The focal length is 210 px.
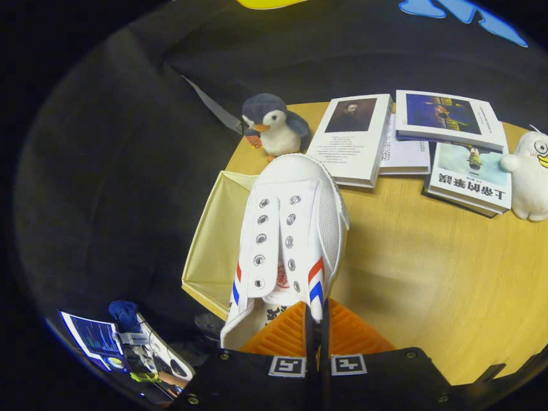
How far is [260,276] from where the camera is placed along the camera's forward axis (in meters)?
0.133

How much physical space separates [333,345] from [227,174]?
0.410 m

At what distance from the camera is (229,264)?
0.465 m

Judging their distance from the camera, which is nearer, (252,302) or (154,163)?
(252,302)

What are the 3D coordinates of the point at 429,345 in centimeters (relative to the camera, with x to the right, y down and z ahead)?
(28.2, 31.3, 22.8)

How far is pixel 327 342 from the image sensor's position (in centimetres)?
7.7

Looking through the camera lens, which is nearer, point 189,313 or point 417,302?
point 417,302

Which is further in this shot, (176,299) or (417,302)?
(176,299)

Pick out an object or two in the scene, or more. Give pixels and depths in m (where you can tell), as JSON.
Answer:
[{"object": "open storage box", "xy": [215, 237], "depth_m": 0.433}, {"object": "penguin plush", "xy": [275, 125], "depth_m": 0.448}, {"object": "laptop screen", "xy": [95, 338]}, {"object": "white duck plush", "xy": [541, 176]}, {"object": "white shoe", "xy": [292, 230], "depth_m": 0.137}, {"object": "wooden table", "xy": [445, 281], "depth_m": 0.264}]

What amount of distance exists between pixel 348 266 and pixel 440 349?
0.301m

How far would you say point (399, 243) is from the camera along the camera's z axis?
1.124 feet

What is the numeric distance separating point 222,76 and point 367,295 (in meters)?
1.007

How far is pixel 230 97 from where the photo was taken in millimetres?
860

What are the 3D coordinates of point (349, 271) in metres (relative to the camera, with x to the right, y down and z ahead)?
(0.148, 0.152, 0.380)

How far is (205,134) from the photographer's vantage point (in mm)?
998

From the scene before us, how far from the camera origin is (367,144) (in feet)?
1.212

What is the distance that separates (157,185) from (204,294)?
2.444 feet

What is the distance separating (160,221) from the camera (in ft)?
3.045
